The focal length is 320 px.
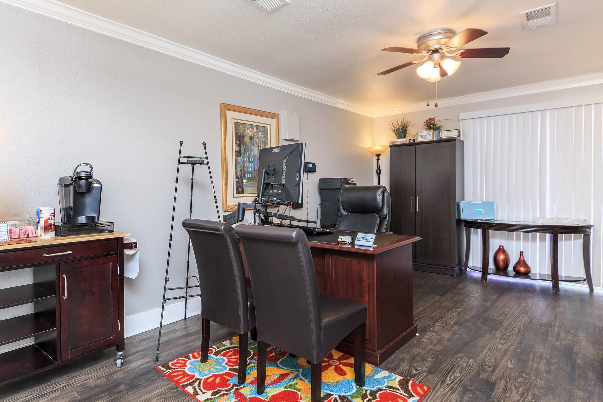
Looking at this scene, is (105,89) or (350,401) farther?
(105,89)

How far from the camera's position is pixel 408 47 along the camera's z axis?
318 cm

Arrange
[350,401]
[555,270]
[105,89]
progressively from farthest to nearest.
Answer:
[555,270], [105,89], [350,401]

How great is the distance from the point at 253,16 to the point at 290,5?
340mm

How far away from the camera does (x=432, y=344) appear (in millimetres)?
2514

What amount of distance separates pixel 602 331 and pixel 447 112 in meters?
3.54

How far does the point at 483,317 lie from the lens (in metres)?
3.06

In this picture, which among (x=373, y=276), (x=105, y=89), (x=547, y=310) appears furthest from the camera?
(x=547, y=310)

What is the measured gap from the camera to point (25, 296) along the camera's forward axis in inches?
80.2

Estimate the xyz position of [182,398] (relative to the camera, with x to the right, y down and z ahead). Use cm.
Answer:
(-69, 115, 188)

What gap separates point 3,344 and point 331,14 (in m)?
3.09

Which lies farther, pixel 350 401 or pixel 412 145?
pixel 412 145

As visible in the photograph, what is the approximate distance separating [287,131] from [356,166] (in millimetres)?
1814

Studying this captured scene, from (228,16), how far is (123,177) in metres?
1.58

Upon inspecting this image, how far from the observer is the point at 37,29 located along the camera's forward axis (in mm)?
2332

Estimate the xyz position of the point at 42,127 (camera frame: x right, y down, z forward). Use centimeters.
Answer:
(-189, -54, 236)

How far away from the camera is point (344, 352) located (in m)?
2.38

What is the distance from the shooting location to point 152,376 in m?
2.12

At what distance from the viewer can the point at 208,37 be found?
2.92m

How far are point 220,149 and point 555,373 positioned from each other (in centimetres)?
331

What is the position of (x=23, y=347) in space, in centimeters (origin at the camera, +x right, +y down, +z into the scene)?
(-192, 101, 223)

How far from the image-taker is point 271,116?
13.2 feet

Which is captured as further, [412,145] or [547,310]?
[412,145]
